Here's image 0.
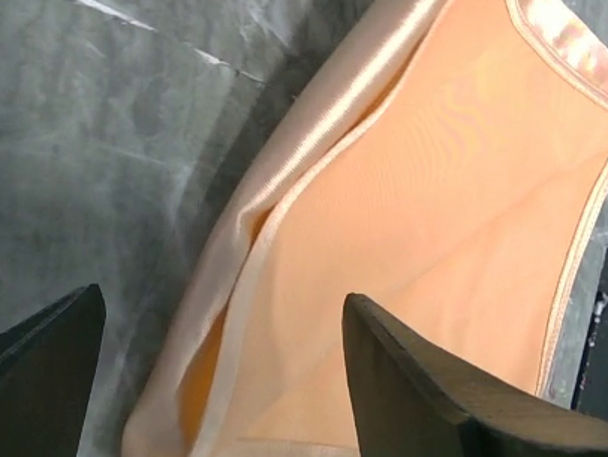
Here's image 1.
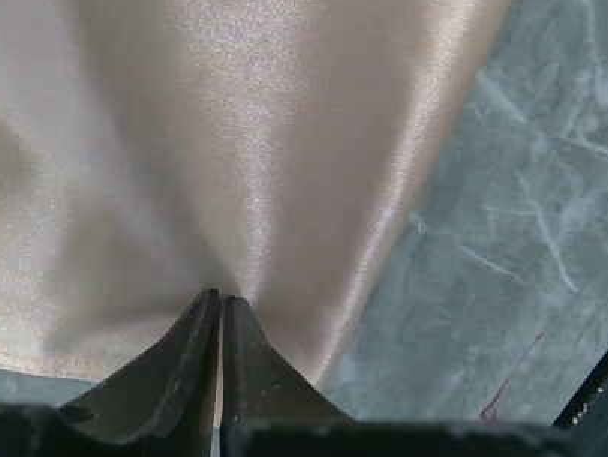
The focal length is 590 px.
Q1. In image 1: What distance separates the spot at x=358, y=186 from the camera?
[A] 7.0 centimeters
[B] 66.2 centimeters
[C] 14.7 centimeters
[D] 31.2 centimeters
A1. [C] 14.7 centimeters

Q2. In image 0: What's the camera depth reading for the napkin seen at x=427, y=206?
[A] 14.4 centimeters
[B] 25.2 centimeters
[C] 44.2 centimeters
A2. [B] 25.2 centimeters

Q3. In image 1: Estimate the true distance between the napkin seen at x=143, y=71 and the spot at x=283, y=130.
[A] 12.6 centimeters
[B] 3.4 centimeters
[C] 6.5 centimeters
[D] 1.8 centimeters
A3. [B] 3.4 centimeters

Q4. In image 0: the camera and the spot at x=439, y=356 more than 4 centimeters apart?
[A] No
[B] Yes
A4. [B] Yes

